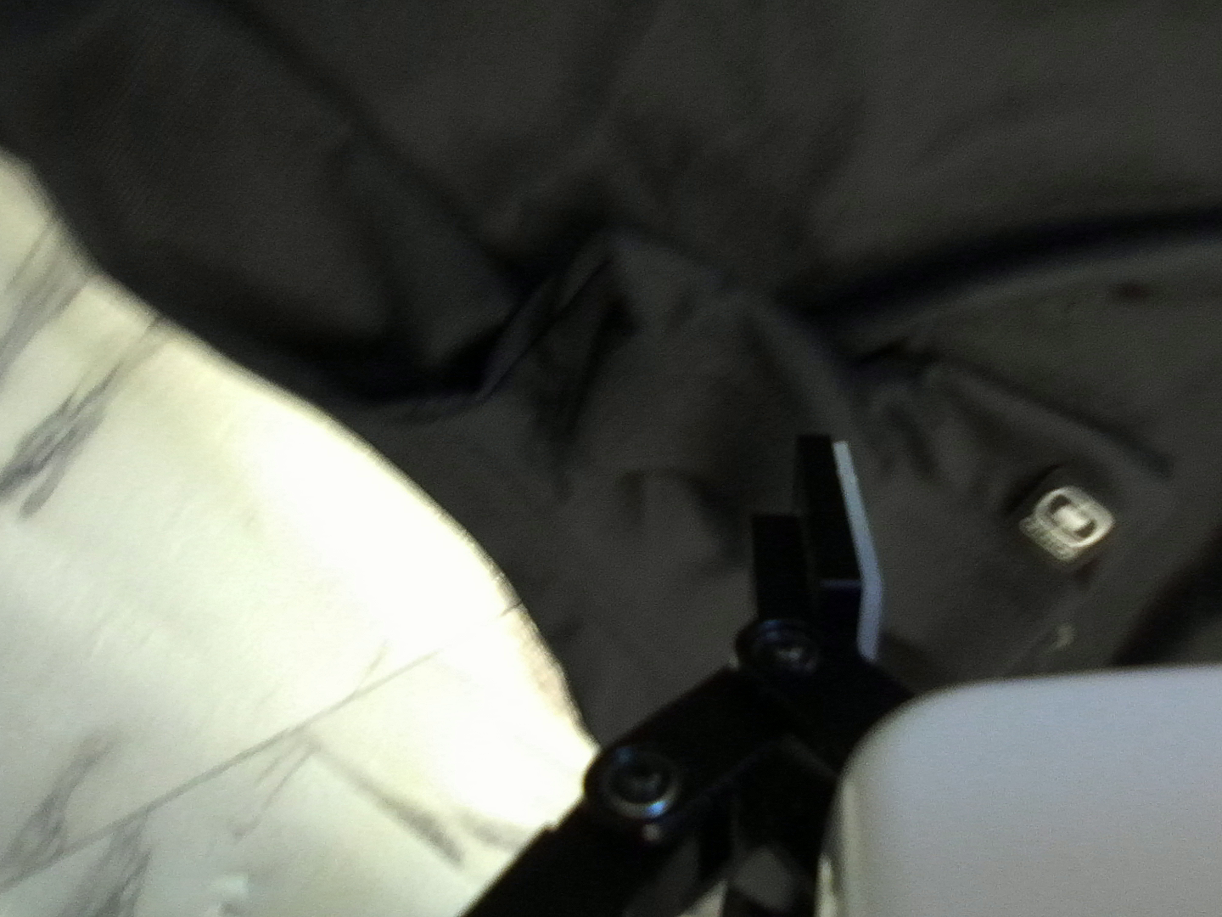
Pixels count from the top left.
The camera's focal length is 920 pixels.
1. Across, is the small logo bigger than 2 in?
no
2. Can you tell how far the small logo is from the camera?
9.3 in, roughly.
